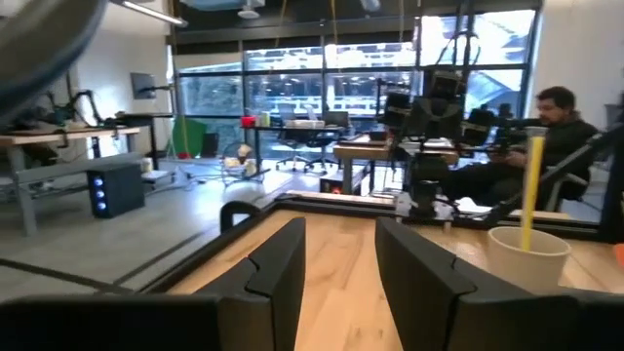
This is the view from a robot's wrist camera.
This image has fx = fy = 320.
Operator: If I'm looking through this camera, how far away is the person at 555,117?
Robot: It's about 7.3 ft away.
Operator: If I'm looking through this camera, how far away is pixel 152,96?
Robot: It's about 16.4 ft away.
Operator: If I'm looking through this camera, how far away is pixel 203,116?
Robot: It's about 18.0 ft away.
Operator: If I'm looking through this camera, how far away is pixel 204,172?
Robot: It's about 16.8 ft away.
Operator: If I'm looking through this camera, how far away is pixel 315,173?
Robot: It's about 16.3 ft away.
